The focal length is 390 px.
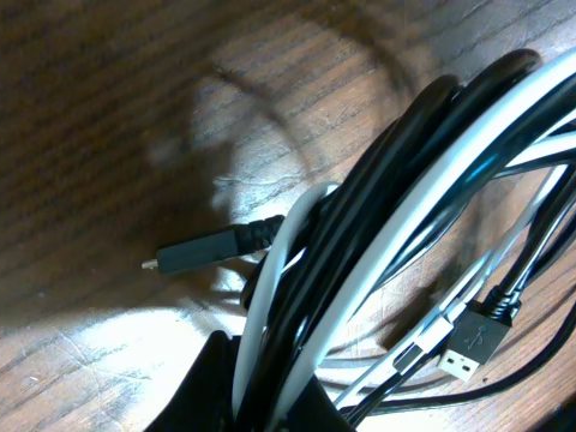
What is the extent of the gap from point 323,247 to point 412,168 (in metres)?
0.019

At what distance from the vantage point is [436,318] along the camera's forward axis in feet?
0.476

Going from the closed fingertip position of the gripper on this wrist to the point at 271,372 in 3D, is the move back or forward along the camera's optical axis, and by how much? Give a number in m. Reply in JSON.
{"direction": "back", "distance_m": 0.028}

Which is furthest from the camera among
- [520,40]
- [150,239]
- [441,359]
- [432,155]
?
[441,359]

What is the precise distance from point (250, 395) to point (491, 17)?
0.118m

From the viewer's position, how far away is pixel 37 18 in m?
0.068

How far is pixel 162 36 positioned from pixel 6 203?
0.158 ft

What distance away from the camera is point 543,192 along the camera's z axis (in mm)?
139

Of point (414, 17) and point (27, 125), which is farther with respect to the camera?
point (414, 17)

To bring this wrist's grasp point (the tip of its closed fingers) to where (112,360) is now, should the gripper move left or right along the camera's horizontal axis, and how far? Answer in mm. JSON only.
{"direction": "left", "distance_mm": 39}

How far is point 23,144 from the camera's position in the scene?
0.244 feet

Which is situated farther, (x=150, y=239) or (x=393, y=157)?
(x=150, y=239)

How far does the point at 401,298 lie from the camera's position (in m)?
0.145

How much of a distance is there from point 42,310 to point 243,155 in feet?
0.202

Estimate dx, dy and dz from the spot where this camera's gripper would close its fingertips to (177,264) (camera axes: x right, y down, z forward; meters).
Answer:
(-0.019, -0.022, 0.002)

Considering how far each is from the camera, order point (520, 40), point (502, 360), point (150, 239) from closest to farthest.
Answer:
point (150, 239) → point (520, 40) → point (502, 360)

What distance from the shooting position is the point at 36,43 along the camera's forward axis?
70mm

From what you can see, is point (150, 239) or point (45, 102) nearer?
point (45, 102)

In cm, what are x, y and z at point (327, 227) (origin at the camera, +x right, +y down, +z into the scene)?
(0.6, 0.2, 6.7)

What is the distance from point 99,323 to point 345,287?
0.226 ft

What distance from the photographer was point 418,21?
0.104 meters

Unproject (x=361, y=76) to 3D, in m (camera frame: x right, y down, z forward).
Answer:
(0.019, -0.036, 0.103)

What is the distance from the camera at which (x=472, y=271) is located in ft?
0.494

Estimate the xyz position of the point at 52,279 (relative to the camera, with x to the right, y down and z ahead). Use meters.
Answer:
(-0.056, 0.015, 0.087)

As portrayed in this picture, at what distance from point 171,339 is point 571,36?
15.5 cm

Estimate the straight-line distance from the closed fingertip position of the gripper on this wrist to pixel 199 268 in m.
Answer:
0.026

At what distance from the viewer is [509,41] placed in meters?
0.120
